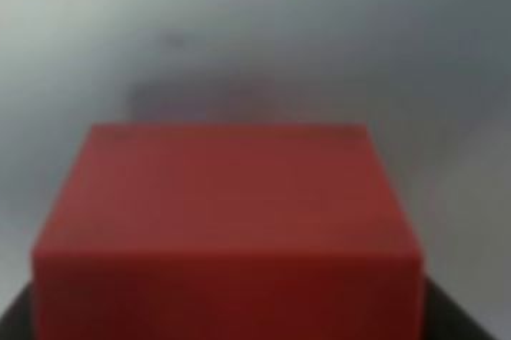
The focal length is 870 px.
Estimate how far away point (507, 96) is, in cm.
12.8
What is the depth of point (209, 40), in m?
0.129
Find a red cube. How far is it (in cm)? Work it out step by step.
Pixel: (226, 283)
Endpoints: (33, 282), (422, 282)
Span in pixels = 422 - 33 = 389 px
Actual span: about 4.5 cm
Distance = focal length * actual span / span in pixels = 870 * 4.5 / 389 = 10.1 cm
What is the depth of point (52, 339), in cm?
10.3
